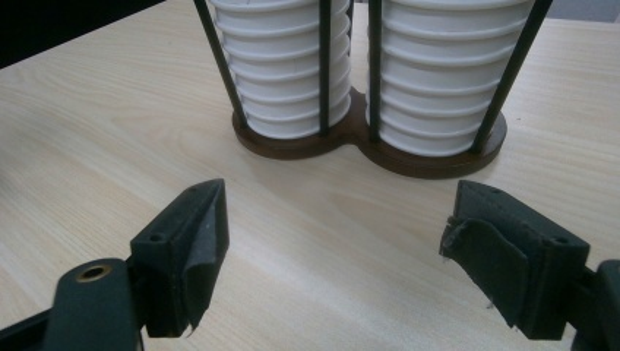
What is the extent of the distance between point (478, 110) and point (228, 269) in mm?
170

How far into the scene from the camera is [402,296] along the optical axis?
0.519ft

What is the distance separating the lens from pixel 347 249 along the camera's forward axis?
18.0 cm

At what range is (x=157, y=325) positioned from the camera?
2.65 inches

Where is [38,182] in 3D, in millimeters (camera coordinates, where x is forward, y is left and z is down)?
(250, 215, 5)

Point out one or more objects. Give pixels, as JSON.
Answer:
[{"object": "dark twin-ring holder", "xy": [366, 149]}]

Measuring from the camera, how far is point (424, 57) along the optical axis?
0.529ft

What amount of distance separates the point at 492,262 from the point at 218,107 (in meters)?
0.27

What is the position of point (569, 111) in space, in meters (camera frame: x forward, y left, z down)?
(0.243, -0.200, -0.049)

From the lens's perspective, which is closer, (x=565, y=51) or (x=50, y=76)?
(x=565, y=51)

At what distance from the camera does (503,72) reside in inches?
6.71

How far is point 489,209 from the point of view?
8.1 cm

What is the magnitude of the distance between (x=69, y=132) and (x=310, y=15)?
0.856ft

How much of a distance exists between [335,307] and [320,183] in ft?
0.28

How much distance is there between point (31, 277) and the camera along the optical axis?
0.19m

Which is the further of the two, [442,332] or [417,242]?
[417,242]

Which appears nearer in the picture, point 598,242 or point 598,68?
point 598,242

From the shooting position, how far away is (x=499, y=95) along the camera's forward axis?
17.9cm
